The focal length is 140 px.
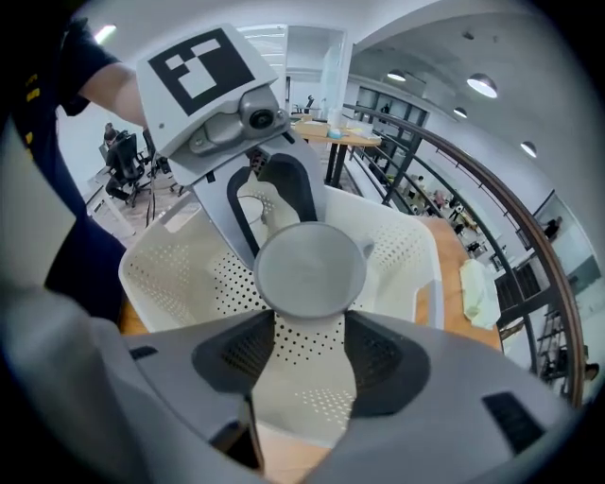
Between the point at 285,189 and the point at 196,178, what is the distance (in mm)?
95

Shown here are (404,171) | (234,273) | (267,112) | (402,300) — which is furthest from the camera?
(404,171)

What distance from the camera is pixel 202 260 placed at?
0.24 metres

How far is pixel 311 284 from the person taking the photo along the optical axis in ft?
0.30

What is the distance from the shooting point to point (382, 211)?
0.617 ft

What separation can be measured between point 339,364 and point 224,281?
248 mm

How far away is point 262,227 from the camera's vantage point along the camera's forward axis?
0.807 ft

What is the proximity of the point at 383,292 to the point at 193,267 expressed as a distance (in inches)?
13.59

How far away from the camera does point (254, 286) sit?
243mm

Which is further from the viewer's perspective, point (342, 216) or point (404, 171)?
point (404, 171)

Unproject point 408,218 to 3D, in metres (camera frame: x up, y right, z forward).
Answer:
(0.030, 0.145, 0.178)

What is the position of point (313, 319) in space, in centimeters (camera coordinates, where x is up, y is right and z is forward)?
(-5.0, 0.4, 8.3)

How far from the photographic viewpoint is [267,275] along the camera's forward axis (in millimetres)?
95

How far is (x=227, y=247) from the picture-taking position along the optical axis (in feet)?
0.94

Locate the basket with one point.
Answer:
(169, 275)

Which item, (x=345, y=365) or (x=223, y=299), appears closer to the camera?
(x=345, y=365)

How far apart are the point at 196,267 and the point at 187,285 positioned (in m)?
0.04

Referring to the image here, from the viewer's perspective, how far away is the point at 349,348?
77mm
